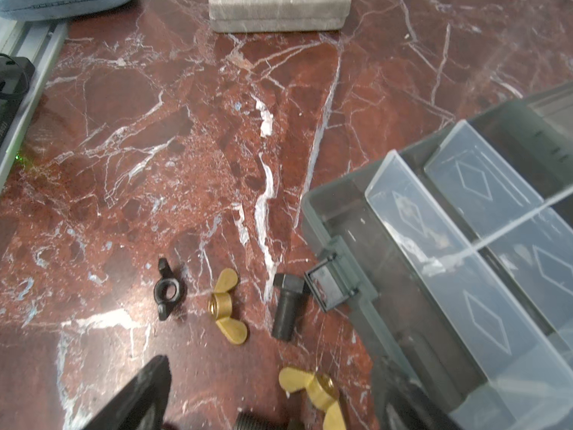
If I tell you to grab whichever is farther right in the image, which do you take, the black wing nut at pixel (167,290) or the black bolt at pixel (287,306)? the black bolt
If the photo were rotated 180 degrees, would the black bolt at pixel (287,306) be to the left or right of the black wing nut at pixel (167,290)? left
